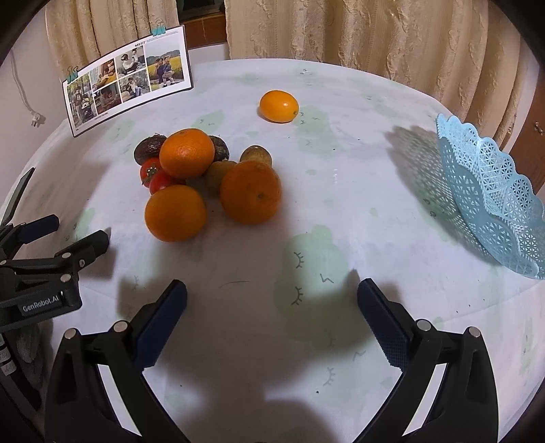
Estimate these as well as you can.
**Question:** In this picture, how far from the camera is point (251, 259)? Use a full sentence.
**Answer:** From where the picture was taken, point (251, 259) is about 4.9 in away.

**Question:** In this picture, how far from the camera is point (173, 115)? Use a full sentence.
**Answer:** From where the picture was taken, point (173, 115) is about 9.8 in away.

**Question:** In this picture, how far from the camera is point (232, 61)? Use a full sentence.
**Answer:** From where the picture was taken, point (232, 61) is about 13.5 in away.

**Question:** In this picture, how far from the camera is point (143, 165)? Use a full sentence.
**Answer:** From where the picture was taken, point (143, 165) is about 6.0 in away.

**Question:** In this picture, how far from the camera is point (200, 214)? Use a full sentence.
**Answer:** From where the picture was taken, point (200, 214) is about 4.8 in away.

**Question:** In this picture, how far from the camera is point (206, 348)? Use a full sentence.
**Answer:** From where the picture was taken, point (206, 348) is about 3.7 in away.

